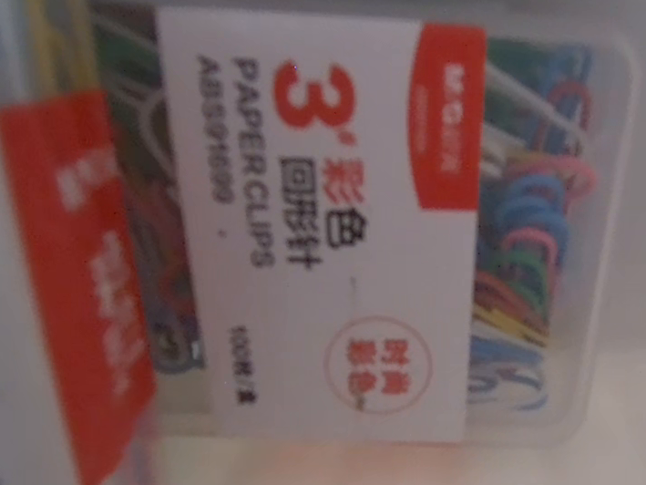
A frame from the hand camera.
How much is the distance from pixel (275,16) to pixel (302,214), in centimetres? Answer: Roughly 2 cm
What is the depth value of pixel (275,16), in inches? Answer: Roughly 3 in
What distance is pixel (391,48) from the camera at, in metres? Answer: Roughly 0.07 m
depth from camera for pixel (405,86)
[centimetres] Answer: Roughly 7 cm
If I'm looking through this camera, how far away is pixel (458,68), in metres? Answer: Roughly 0.07 m
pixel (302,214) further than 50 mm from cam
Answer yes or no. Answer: Yes
